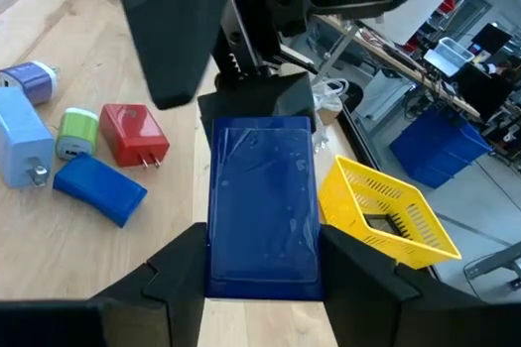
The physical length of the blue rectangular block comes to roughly 6.1 cm.
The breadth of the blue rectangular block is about 3.5 cm.
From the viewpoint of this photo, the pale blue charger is 20.6 cm away.
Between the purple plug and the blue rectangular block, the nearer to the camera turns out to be the blue rectangular block.
